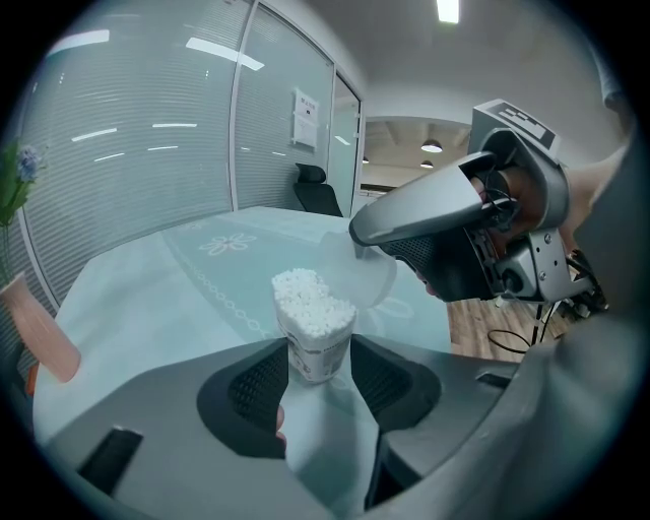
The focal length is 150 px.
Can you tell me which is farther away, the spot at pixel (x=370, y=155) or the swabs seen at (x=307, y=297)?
The spot at pixel (x=370, y=155) is further.

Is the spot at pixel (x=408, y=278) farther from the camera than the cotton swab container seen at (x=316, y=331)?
yes

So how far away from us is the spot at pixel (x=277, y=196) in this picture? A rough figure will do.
Its depth is about 110 centimetres.

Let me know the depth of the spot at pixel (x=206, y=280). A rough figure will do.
Approximately 23 centimetres.

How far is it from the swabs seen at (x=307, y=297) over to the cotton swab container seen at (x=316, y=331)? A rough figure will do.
Around 2 centimetres, point to point.

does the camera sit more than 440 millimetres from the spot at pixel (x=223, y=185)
yes

